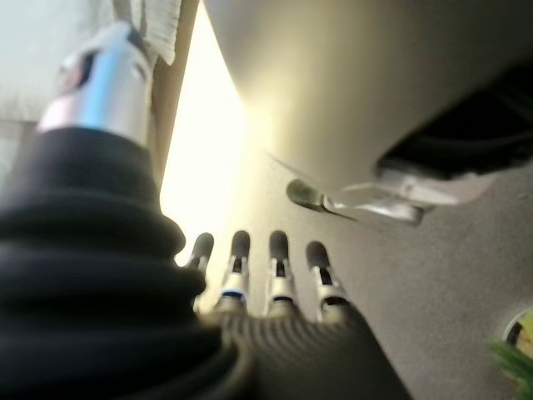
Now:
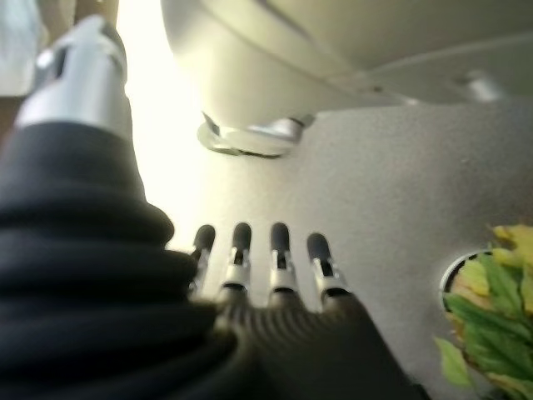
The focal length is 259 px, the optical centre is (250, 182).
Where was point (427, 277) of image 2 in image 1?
[486, 327]
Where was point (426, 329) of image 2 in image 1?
[487, 391]
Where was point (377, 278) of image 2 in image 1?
[422, 319]
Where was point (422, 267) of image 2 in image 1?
[479, 314]
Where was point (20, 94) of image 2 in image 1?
hidden
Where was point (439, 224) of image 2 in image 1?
[498, 264]
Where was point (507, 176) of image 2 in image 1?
out of view
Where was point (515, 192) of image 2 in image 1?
out of view
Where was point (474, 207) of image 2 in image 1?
out of view
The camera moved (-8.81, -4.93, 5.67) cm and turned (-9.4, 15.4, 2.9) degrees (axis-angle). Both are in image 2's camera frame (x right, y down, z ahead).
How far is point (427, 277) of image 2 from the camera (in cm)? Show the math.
In image 1: (486, 327)
Lens distortion: too large to triangulate
Depth ≈ 59.0 cm
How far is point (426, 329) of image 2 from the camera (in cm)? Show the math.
In image 1: (487, 391)
Lens distortion: too large to triangulate
Depth ≈ 59.7 cm
